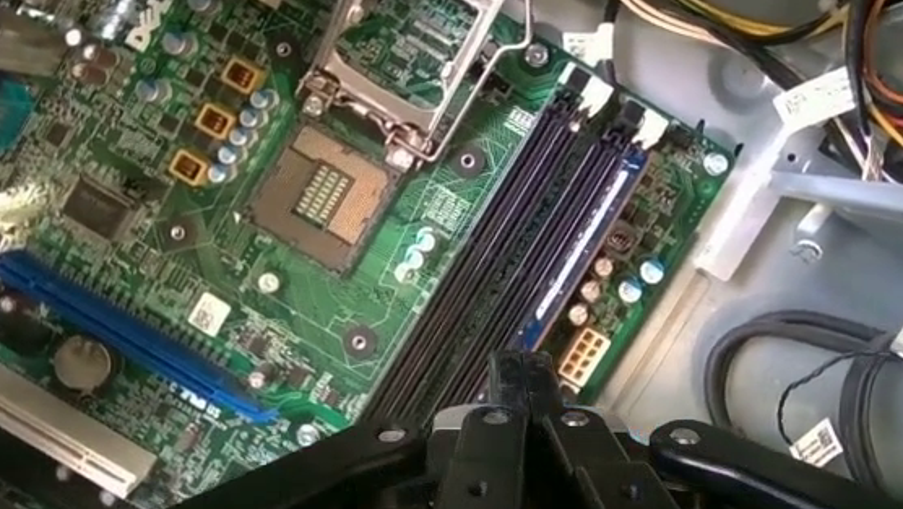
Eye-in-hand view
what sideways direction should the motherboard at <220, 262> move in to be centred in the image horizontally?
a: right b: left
a
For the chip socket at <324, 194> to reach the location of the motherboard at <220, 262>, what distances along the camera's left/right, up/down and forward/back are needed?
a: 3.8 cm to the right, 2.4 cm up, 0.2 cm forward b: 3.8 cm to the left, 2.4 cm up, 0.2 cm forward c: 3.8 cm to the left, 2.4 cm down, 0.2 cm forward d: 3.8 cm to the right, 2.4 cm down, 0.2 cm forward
c
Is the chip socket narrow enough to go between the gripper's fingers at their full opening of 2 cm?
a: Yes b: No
b
